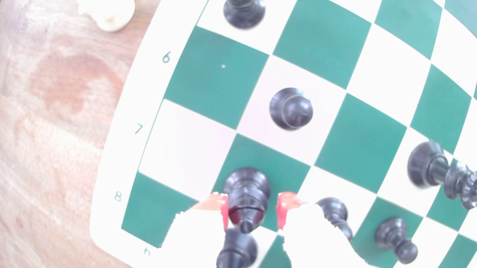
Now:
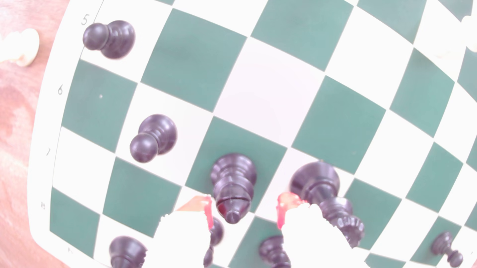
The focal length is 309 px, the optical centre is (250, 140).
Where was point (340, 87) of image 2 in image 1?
[441, 75]
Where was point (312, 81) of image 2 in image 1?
[422, 67]
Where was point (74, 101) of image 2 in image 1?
[185, 71]
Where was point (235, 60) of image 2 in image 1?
[363, 42]
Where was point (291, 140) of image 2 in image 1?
[408, 119]
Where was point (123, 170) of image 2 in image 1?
[243, 149]
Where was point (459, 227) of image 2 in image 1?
out of view
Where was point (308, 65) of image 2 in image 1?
[418, 53]
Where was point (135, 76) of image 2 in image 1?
[266, 48]
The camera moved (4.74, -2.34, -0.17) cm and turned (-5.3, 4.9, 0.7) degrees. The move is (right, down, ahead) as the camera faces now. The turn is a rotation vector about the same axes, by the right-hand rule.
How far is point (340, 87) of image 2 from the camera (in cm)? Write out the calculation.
In image 1: (441, 75)
Lens distortion: too large to triangulate
Depth: about 13.3 cm
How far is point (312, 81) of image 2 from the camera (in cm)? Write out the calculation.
In image 1: (422, 67)
Lens distortion: too large to triangulate
Depth: about 13.2 cm
